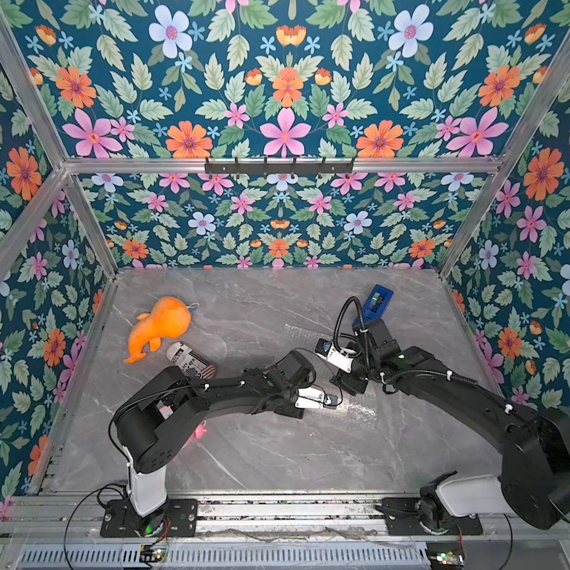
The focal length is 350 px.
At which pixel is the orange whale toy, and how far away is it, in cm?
(170, 318), 100.5 cm
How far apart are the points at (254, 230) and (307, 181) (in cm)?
23.5
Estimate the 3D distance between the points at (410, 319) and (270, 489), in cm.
65.5
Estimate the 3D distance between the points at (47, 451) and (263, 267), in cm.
83.8
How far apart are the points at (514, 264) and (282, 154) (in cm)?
69.2
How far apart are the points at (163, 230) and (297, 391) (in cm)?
68.7
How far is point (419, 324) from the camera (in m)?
1.085
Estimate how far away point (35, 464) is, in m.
0.867
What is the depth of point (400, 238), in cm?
116.8
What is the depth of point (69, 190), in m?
0.982
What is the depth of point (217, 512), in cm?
76.5
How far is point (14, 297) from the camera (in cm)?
80.5
